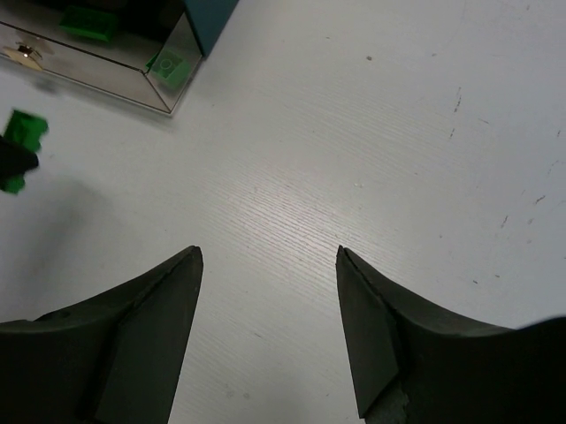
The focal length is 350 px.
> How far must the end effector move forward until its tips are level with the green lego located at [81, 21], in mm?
358 mm
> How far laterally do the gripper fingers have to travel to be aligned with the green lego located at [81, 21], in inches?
9.3 in left
